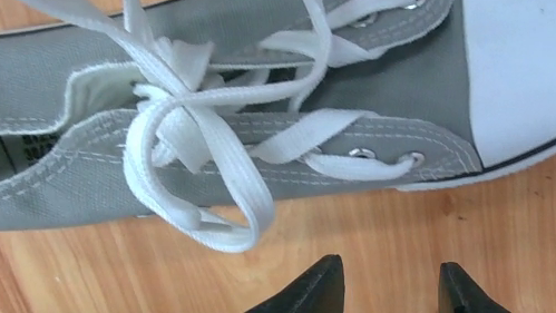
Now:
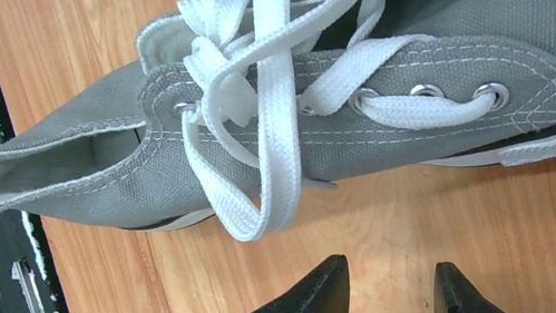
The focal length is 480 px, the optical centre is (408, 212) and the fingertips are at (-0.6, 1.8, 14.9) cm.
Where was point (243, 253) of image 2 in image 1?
[123, 242]
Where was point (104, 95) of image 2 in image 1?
out of view
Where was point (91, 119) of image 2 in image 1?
out of view
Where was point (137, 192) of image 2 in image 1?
[38, 207]
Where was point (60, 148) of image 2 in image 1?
out of view
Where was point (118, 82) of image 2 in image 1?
out of view
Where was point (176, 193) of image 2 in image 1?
[90, 211]
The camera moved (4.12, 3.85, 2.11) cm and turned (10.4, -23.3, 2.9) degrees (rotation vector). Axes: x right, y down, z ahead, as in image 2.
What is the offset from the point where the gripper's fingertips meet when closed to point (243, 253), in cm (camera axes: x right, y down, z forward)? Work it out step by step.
In image 1: (123, 242)
Lens distortion: small
Without the rotation = (123, 242) rotated by (-10.4, 23.3, -2.9) degrees = (345, 331)
Disparity in x = 345 - 243 = 102 px
Pixels from centre = 345 - 408 = -63 px
Depth = (focal length * move right - pixels from centre * move ahead) / disparity = (480 * 4.12 - (-63) * 2.11) / 102 = (1977.6 - (-132.93)) / 102 = 2110.53 / 102 = 20.7 cm
Right of the camera = (x - centre x) * depth / focal length = (243 - 408) * 20.7 / 480 = -7.1 cm
Down from the camera = (y - centre y) * depth / focal length = (253 - 212) * 20.7 / 480 = 1.8 cm
Offset = (right, down, depth) - fingertips = (-7.1, 1.8, 20.7) - (-0.6, 1.8, 14.9) = (-6.5, 0.0, 5.8) cm
Would closing now pinch that exact spot? no
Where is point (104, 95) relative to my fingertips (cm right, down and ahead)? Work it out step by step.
In image 1: out of view, so can't triangulate
Depth by eye ~ 17.1 cm
Right of the camera ~ -11.0 cm
Down from the camera ~ -4.2 cm
Offset = (right, down, depth) - fingertips = (-11.0, -4.2, 17.1) - (-0.6, 1.8, 14.9) = (-10.4, -6.0, 2.2) cm
Would closing now pinch that exact spot? no
